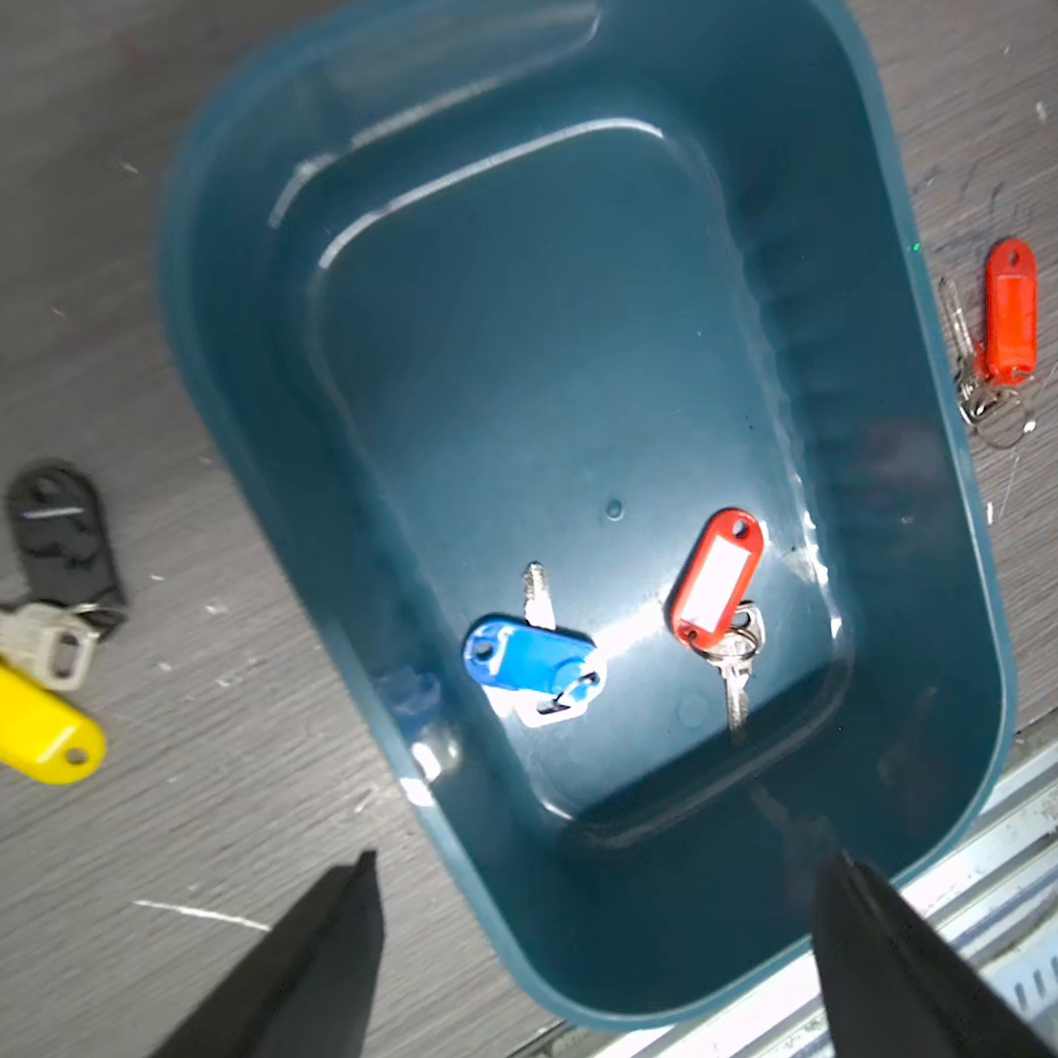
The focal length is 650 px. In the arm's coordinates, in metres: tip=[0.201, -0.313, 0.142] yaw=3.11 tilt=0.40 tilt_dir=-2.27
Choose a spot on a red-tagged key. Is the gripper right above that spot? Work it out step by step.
Red-tagged key: pixel (726, 557)
Where the gripper would land: (487, 646)
Error right in the image ≈ 0.083 m
Error up in the image ≈ 0.024 m
Image right, in the arm's axes = (cos(yaw), sin(yaw)) = (cos(3.11), sin(3.11)) = (-1.000, 0.032)
Image up, in the arm's axes = (-sin(yaw), cos(yaw)) = (-0.032, -1.000)
Move = error right × image right + error up × image up = 0.083 × (-1.000, 0.032) + 0.024 × (-0.032, -1.000) = (-0.084, -0.021) m
Target = tip + move = (0.201, -0.313) + (-0.084, -0.021) = (0.117, -0.334) m
Distance to move = √((-0.084)² + (-0.021)²) = 0.087 m
Lined up (within 0.02 m)? 0.087 ≥ 0.02, so no
